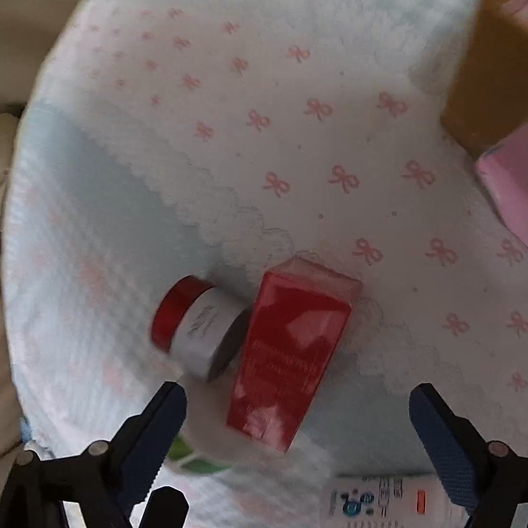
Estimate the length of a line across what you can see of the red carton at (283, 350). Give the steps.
True span ~ 4.0 cm
Edge pixels: (247, 335), (325, 368)
Span in pixels = sqrt((325 - 247)**2 + (368 - 335)**2) = 85 px
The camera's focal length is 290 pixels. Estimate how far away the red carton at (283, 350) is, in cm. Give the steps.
Depth = focal length * true span / span in pixels = 290 * 4.0 / 85 = 13.6 cm
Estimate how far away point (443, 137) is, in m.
0.113
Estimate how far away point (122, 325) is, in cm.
21.8
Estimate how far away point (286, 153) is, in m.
0.138
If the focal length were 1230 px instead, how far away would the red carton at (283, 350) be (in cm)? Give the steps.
Depth = focal length * true span / span in pixels = 1230 * 4.0 / 85 = 57.9 cm
